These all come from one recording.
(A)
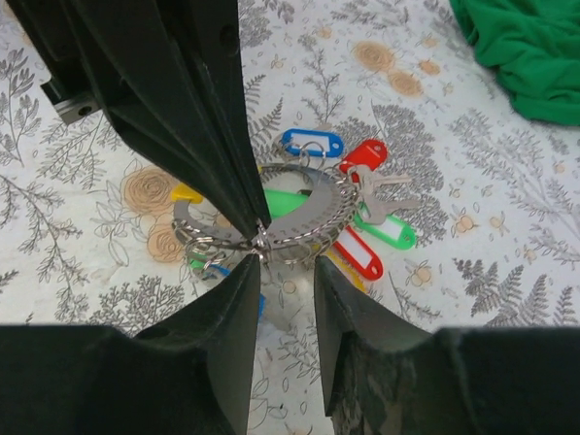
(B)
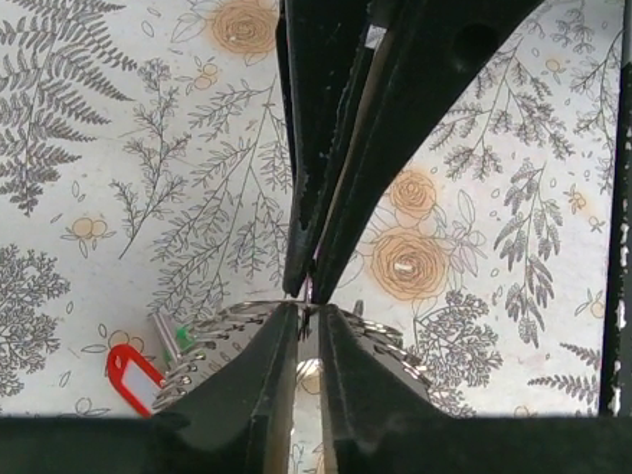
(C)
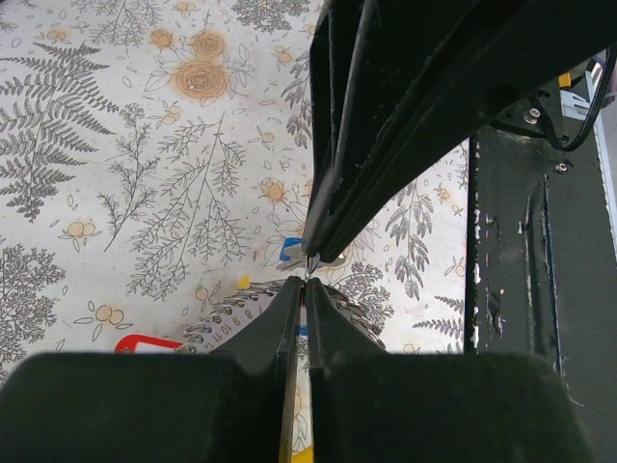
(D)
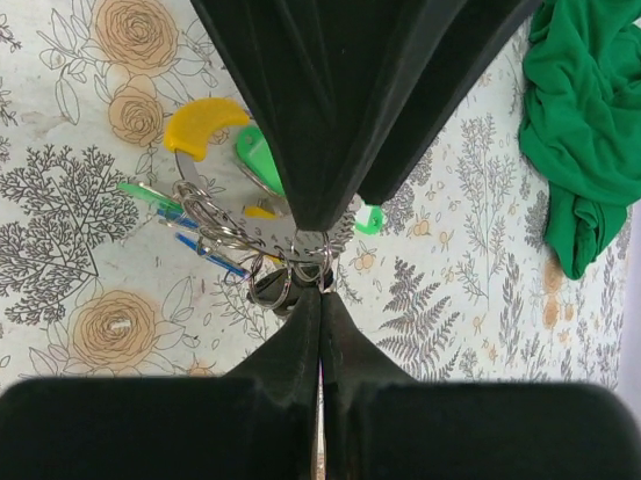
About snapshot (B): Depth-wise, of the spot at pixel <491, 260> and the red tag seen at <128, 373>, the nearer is the red tag seen at <128, 373>.
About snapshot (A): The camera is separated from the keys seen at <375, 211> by 10.8in.
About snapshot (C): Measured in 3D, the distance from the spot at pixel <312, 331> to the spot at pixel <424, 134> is 2.2in.
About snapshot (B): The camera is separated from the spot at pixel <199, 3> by 13.3in.
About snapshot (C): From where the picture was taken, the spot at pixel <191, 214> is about 10.2in away.
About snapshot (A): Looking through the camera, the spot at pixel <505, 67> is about 13.3in away.
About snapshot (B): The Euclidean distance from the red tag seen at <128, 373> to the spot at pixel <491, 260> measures 7.4in.
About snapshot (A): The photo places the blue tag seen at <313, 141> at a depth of 10.9in.
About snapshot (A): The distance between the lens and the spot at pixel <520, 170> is 12.4in.
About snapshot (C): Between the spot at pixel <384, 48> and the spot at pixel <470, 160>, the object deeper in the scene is the spot at pixel <470, 160>.
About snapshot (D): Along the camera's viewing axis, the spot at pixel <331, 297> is 5.2in out.
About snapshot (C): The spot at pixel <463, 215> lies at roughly 11.5in from the camera.
